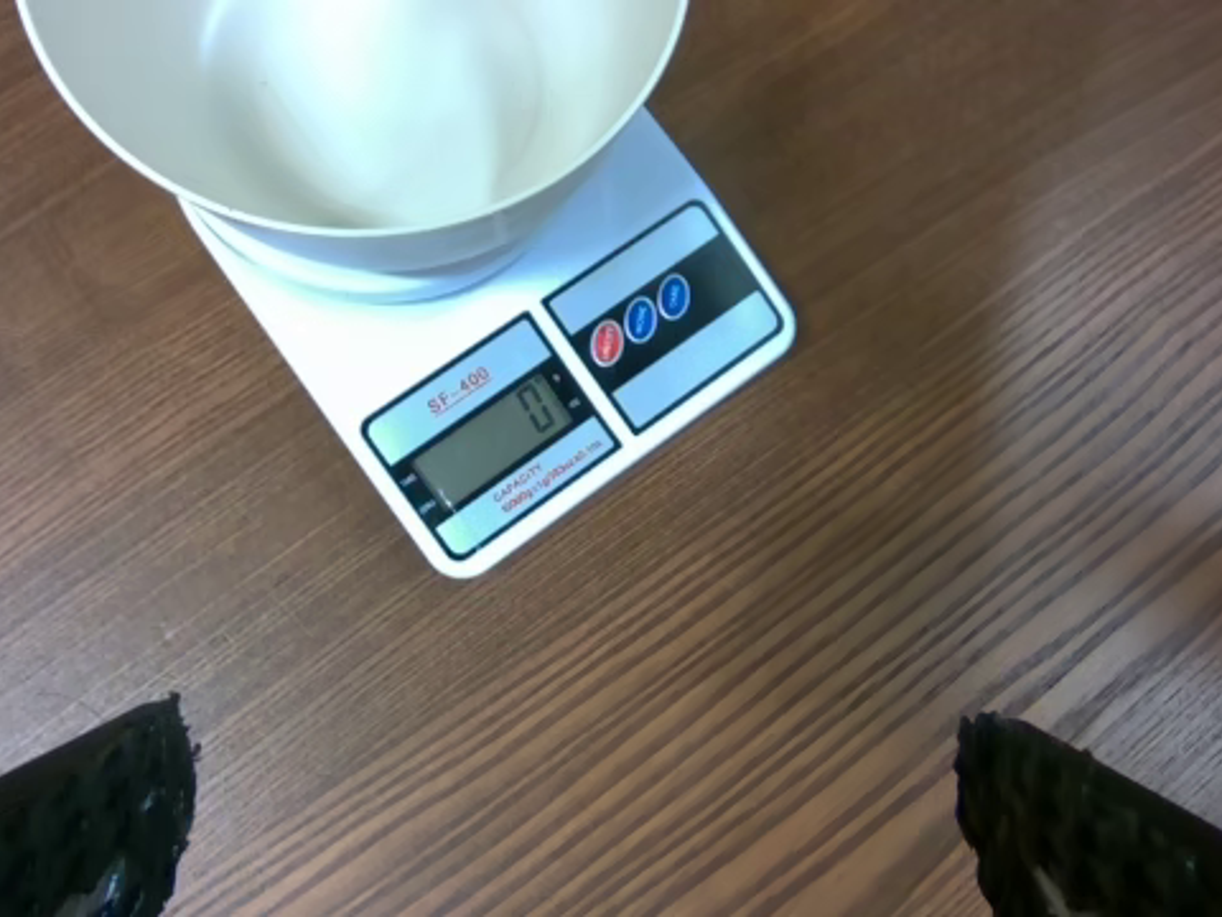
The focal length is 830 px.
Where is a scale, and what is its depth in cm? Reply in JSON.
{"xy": [500, 390], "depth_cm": 27.2}
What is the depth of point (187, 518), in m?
0.277
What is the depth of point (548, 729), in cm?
27.7
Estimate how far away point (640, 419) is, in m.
0.279
